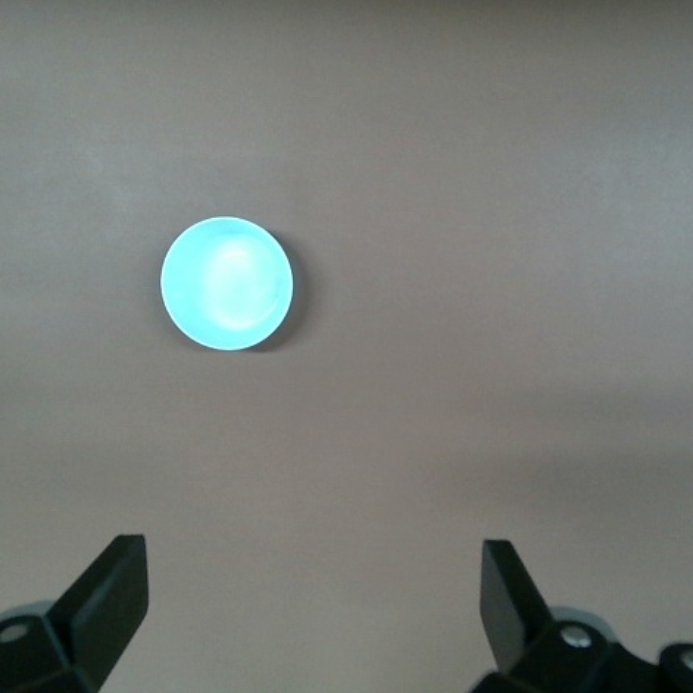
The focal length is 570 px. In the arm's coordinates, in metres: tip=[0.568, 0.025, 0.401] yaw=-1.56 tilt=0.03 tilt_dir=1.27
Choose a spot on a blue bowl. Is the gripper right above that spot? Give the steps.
Blue bowl: at (227, 281)
Going straight down, the gripper lands at: (354, 359)
Gap right in the picture ≈ -0.121 m
Gap up in the picture ≈ 0.077 m
Picture right, in the arm's axes = (cos(yaw), sin(yaw)) = (cos(-1.56), sin(-1.56)) = (0.011, -1.000)
Picture up, in the arm's axes = (-sin(yaw), cos(yaw)) = (1.000, 0.011)
Move = gap right × picture right + gap up × picture up = -0.121 × (0.011, -1.000) + 0.077 × (1.000, 0.011) = (0.076, 0.122) m
Goal = tip + move = (0.568, 0.025) + (0.076, 0.122) = (0.644, 0.147) m
Length of the move = √(0.076² + 0.122²) = 0.144 m
Lined up (within 0.02 m)? 0.144 ≥ 0.02, so no
